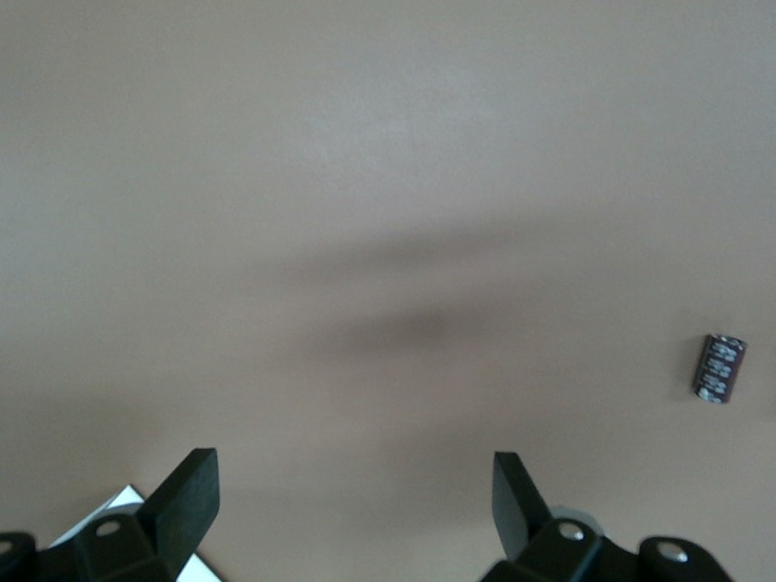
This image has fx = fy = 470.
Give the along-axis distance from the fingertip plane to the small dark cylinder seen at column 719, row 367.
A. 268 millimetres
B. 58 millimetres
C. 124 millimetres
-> A
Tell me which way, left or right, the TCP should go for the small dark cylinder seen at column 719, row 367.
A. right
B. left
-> A
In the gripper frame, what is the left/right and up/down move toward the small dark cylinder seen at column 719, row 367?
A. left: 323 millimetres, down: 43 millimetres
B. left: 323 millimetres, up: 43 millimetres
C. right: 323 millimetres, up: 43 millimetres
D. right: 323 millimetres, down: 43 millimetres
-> D
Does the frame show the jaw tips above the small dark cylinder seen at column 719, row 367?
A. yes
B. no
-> B
